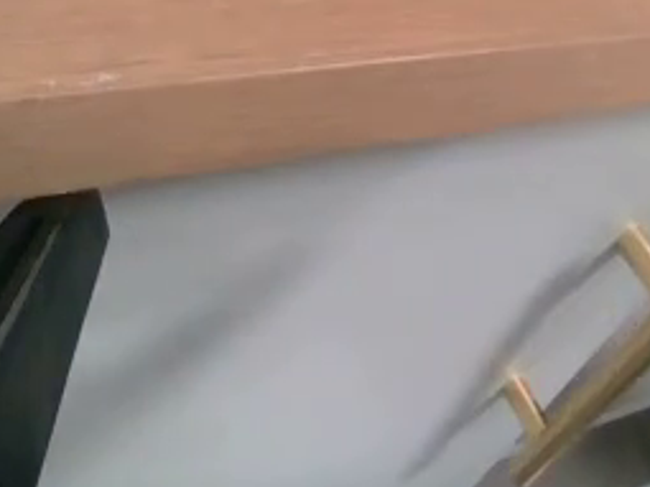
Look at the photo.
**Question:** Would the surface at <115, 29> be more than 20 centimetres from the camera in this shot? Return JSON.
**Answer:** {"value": false}

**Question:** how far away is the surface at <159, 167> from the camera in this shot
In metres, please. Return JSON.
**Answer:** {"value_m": 0.111}

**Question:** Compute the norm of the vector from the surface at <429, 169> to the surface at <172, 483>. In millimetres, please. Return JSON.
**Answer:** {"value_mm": 141}

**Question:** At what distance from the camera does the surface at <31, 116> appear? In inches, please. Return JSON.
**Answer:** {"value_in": 3.8}

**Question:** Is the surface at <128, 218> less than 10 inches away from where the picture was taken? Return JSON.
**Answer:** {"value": true}

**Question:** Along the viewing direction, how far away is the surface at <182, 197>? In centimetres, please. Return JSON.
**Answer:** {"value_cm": 14.1}

